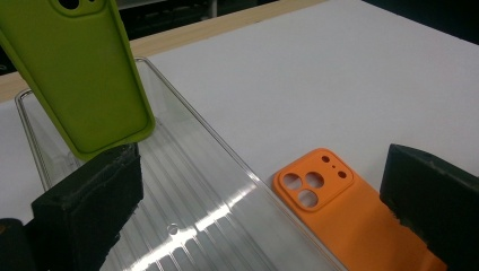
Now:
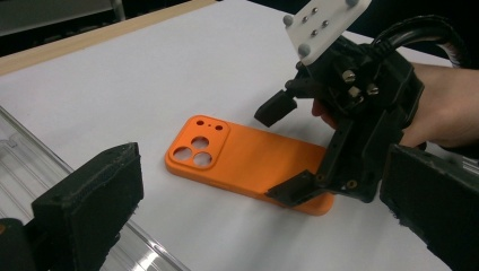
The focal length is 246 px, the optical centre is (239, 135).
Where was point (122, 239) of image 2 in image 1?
[253, 231]
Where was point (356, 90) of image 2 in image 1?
out of view
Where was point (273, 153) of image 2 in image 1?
hidden
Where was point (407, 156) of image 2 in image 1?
on the gripper
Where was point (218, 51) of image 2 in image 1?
[332, 55]
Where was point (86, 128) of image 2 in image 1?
[215, 117]
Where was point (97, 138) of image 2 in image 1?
[225, 129]
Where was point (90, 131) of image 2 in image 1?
[219, 121]
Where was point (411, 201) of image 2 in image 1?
on the gripper
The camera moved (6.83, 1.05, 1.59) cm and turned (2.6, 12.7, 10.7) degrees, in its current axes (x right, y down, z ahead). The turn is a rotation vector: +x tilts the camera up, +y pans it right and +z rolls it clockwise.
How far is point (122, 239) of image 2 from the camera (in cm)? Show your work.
In image 1: (253, 231)
Lens distortion: small
Without the rotation = (253, 231) rotated by (-2.6, -12.7, -10.7) degrees = (217, 245)
Parallax in x = 217 - 122 = 95 px
Pixels from centre = 217 - 239 = -22 px
Depth = (focal length * move right - pixels from centre * move ahead) / parallax = (246 * 6.83 - (-22) * 1.59) / 95 = (1680.18 - (-34.98)) / 95 = 1715.16 / 95 = 18.1 cm
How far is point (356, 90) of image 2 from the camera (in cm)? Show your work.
In image 1: out of view, so can't triangulate
Depth: about 15.7 cm
